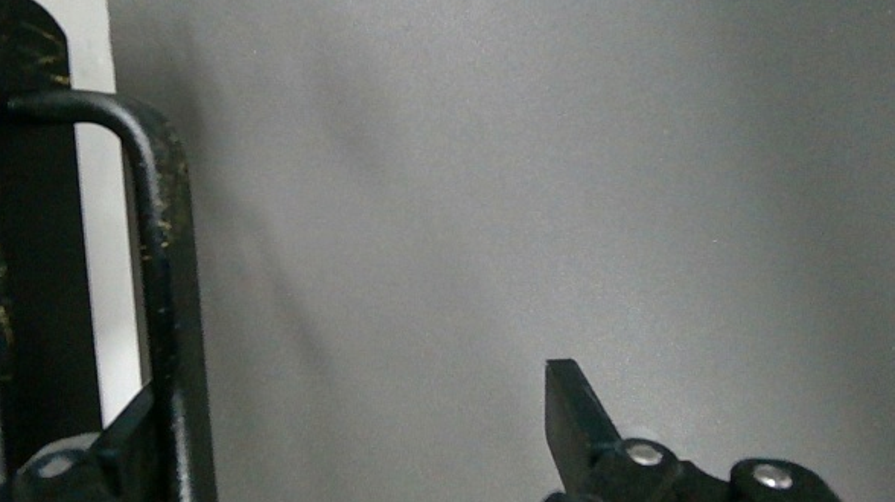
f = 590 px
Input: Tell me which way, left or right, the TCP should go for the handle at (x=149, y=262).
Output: left
